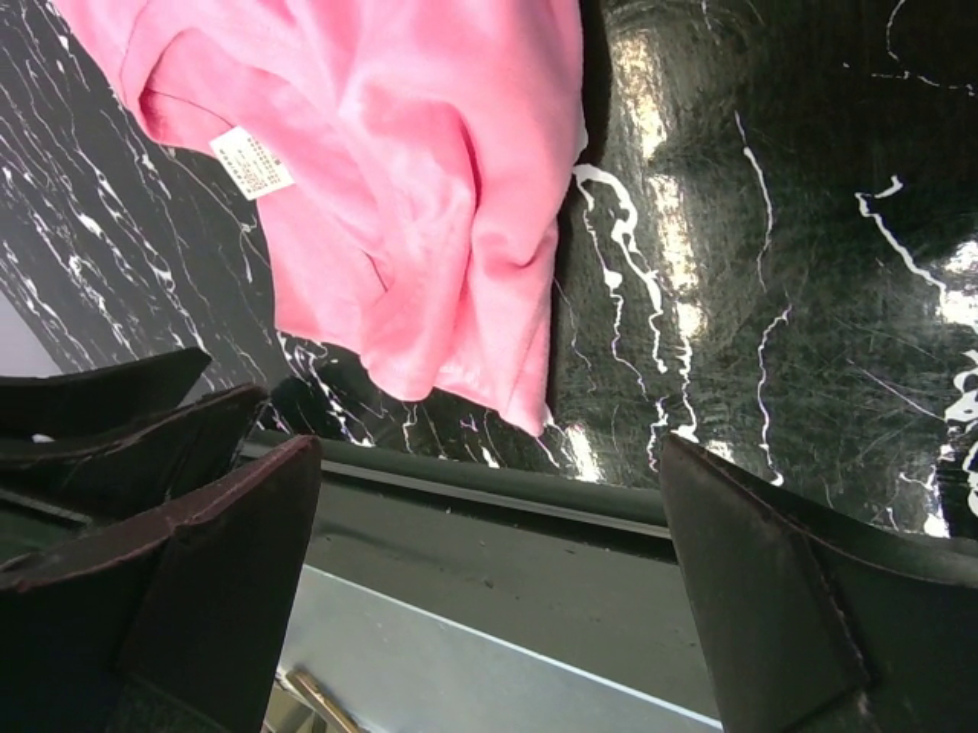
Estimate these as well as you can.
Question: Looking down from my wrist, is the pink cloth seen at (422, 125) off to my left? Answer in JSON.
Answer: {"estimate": true}

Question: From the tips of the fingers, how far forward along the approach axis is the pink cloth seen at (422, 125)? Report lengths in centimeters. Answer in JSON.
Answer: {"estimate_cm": 10.7}

